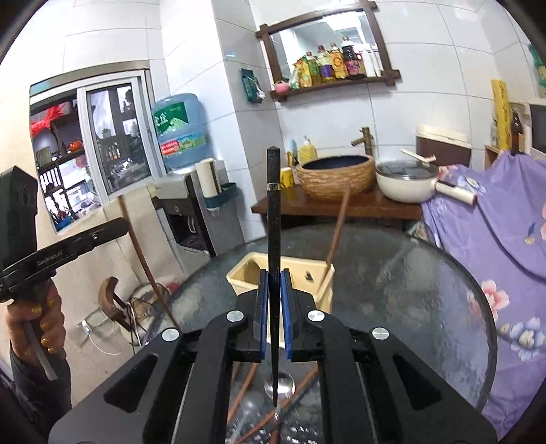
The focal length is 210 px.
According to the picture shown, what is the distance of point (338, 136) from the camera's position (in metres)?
1.12

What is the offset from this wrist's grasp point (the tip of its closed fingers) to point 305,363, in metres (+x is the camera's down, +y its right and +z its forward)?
(0.201, 0.054, 0.159)

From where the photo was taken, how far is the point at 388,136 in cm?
96.6

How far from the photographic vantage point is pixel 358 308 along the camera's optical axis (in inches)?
14.58

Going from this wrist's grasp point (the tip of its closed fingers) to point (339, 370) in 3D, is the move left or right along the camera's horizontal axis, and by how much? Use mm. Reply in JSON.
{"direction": "right", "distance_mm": 18}

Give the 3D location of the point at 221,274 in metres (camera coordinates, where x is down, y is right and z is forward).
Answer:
(0.154, -0.148, 0.586)

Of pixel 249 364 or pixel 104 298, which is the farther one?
pixel 104 298

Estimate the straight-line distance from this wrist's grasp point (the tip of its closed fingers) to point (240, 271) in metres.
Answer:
0.20

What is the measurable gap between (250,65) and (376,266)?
1.21 metres

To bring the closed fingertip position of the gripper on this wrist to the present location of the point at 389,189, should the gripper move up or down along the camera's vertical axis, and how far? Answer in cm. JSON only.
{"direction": "up", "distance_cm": 15.9}

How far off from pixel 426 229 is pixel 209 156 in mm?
1098

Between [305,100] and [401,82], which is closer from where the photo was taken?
[401,82]

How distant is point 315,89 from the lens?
1.01 metres

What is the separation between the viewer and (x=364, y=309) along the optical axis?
361mm

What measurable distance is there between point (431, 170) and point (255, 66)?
1.10 meters

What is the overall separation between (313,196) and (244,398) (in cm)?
84.3

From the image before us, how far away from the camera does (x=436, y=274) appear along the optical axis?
37.0 cm

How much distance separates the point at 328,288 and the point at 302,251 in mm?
346

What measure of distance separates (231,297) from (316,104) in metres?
1.12

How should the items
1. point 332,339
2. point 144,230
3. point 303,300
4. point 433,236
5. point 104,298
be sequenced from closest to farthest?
point 332,339 < point 303,300 < point 104,298 < point 433,236 < point 144,230

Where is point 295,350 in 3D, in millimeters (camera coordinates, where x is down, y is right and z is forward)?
(44, 8, 62)

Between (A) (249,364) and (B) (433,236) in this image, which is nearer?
(A) (249,364)

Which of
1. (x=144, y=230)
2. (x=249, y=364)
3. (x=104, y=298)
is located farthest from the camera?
(x=144, y=230)

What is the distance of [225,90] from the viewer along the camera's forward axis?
0.89 metres

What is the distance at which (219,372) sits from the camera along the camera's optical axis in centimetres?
4.7

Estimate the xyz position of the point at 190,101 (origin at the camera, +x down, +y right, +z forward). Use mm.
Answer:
(-604, -417, 882)

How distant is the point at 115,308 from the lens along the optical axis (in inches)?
18.25
